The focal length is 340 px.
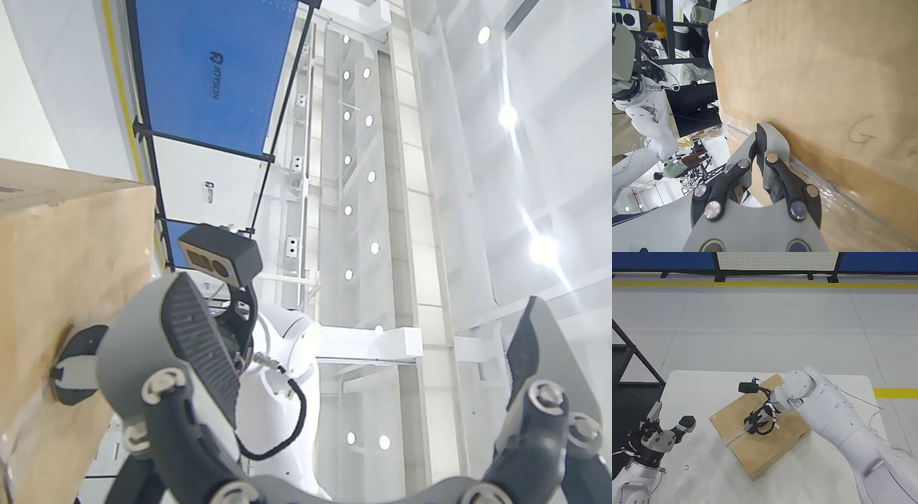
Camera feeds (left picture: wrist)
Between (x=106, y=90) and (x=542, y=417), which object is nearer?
(x=542, y=417)

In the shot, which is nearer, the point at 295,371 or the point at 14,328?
the point at 14,328

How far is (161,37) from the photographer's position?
2471 mm

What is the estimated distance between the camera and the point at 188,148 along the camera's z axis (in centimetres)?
336.5

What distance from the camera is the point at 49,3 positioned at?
5.358 feet

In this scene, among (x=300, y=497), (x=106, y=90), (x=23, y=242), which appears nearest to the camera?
(x=300, y=497)

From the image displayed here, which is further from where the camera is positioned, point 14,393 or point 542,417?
point 14,393

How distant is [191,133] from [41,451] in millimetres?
3339

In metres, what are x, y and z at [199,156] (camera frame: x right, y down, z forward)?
(-0.984, -0.898, 3.444)

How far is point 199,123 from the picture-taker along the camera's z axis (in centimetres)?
310.4

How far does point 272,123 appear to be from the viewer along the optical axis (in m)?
3.290

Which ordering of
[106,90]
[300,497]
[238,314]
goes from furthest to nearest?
[106,90] → [238,314] → [300,497]

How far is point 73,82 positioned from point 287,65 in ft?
4.846

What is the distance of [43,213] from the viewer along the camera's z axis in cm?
19.5

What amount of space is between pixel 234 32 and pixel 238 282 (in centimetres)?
257.7

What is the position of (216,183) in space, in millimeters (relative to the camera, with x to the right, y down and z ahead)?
(-931, -710, 3790)

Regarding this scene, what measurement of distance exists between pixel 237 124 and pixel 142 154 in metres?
1.041

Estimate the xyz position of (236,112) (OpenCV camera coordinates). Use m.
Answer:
(-0.554, -1.137, 2.965)

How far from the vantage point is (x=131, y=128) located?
305.8cm

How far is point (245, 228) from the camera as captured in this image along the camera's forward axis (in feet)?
14.893

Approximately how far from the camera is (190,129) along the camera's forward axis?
318.7cm

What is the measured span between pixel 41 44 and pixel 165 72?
1.148 meters

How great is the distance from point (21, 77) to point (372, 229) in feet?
28.403
